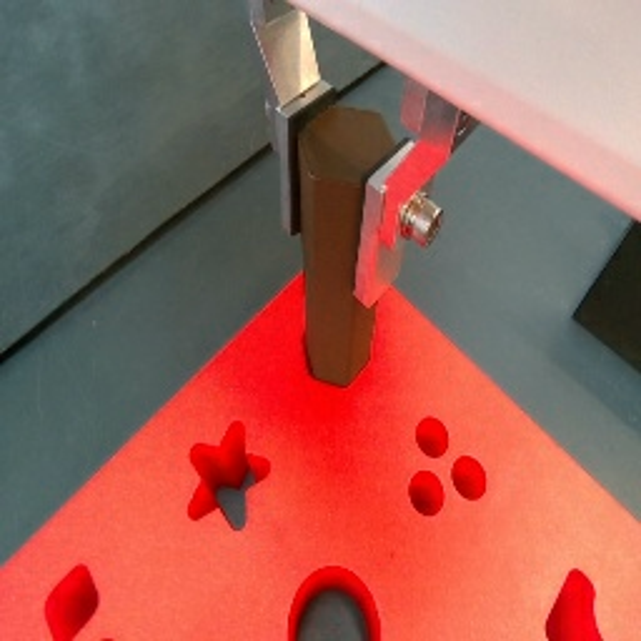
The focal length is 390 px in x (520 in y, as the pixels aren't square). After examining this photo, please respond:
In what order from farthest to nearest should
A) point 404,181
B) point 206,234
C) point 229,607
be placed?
point 206,234 → point 229,607 → point 404,181

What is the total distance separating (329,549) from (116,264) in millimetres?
234

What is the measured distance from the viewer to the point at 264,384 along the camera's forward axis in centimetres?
19.6

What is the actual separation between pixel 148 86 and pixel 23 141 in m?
0.088

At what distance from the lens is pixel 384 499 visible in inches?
6.69

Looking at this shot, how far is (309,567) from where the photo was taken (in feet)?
0.522

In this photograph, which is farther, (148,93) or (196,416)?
(148,93)

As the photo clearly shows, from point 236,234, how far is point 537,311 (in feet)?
0.733

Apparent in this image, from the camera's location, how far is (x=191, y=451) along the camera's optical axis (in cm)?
18.3

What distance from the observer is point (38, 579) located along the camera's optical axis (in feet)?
0.525

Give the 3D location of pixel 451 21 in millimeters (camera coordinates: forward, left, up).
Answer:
(66, -24, 39)

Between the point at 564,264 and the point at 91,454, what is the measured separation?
0.336 metres

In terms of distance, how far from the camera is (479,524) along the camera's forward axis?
0.164m

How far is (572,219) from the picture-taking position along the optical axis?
0.307m

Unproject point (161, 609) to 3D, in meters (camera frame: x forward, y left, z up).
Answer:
(0.154, 0.060, -0.085)

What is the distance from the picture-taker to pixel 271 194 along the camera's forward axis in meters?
0.327

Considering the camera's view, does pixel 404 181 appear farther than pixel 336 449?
No

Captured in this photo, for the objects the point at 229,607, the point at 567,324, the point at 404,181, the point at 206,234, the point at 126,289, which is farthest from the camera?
the point at 206,234

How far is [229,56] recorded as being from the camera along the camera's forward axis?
320 mm

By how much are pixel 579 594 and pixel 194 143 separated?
0.319 metres

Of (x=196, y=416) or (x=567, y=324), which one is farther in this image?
(x=567, y=324)

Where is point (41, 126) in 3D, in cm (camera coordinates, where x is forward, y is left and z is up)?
(26.1, 18.3, 10.0)

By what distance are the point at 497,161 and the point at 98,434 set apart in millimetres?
345
